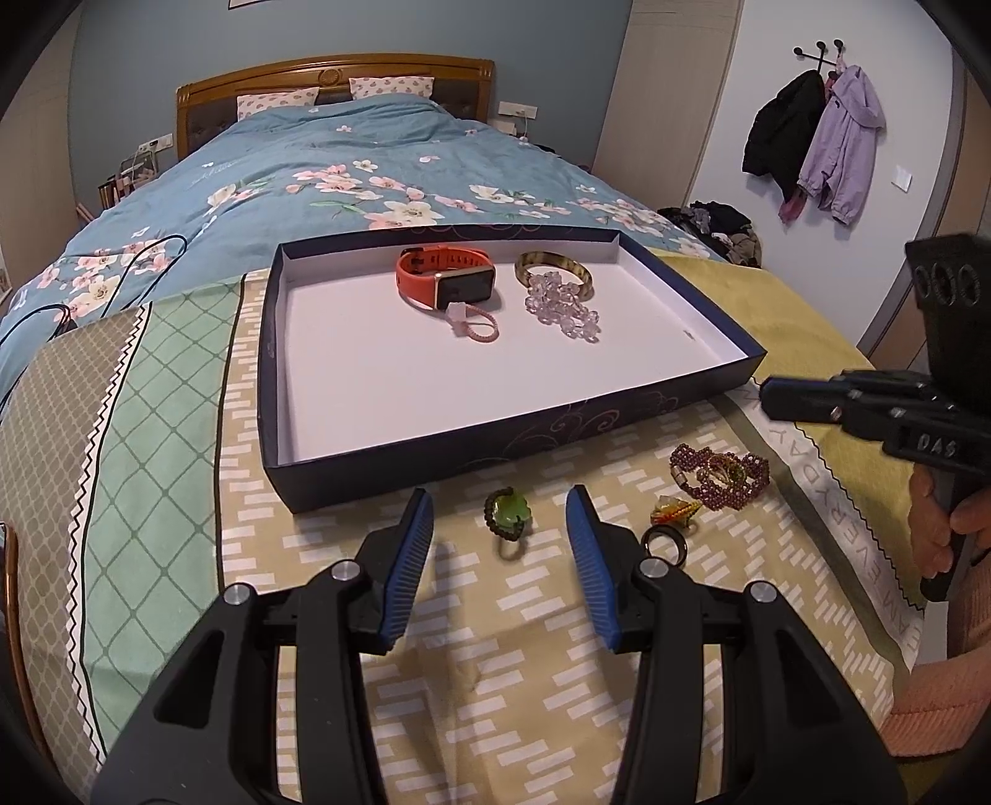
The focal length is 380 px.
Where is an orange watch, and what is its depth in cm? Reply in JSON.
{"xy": [435, 278], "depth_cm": 21.5}
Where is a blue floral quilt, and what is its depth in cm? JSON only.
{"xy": [287, 174], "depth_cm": 55.9}
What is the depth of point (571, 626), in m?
0.118
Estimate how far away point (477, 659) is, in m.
0.105
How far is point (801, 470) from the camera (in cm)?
19.0
